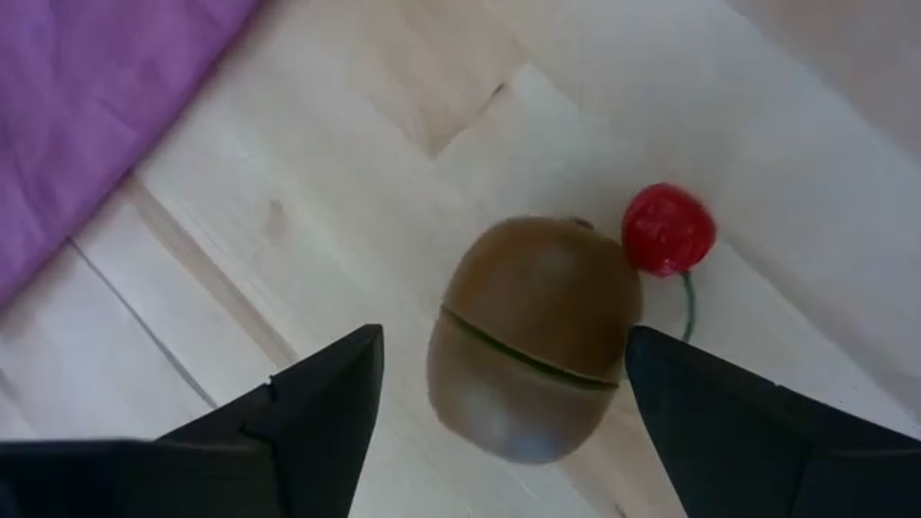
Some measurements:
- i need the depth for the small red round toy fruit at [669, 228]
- 12.4 cm.
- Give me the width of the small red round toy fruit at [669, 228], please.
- 2.3 cm.
